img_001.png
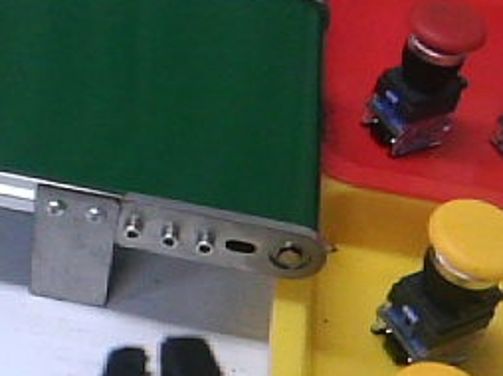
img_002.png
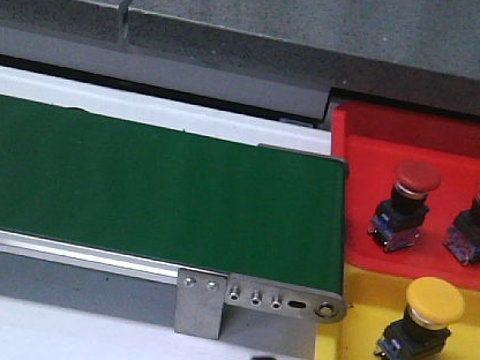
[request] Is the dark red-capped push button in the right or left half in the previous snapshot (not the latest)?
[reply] right
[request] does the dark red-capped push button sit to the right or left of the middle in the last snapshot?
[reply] right
